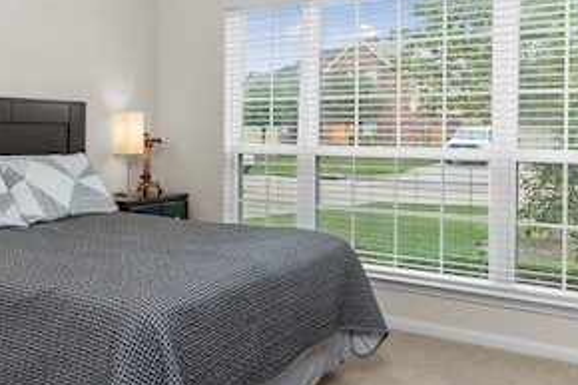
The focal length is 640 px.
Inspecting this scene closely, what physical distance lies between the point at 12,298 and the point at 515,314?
101 inches

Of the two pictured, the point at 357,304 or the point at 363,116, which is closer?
the point at 357,304

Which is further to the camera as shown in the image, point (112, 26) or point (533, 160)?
point (112, 26)

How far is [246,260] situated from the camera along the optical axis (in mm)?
2503

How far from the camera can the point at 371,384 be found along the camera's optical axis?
3033 millimetres

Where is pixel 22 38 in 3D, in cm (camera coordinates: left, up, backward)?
(163, 94, -374)

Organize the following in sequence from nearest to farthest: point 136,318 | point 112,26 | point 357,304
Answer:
1. point 136,318
2. point 357,304
3. point 112,26

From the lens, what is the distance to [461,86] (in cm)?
358

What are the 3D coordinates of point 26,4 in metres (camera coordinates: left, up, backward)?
(1.61, 1.15, -3.74)

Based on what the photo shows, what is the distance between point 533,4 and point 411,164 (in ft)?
3.55

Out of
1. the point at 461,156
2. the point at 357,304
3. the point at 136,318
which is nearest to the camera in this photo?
the point at 136,318

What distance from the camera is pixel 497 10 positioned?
341 cm

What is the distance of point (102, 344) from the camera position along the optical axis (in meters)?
1.86

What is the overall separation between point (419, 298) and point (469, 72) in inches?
51.7

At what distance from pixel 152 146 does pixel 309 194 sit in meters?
1.30

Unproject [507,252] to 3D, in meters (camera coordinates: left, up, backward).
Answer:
(-1.16, -0.31, -3.53)

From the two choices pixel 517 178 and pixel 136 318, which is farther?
pixel 517 178

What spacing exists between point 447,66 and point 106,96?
2279 mm

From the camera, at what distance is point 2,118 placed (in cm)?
361

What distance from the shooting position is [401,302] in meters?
3.86

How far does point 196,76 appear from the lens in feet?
14.9

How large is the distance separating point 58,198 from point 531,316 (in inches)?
101

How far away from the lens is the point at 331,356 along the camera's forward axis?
2.96 m
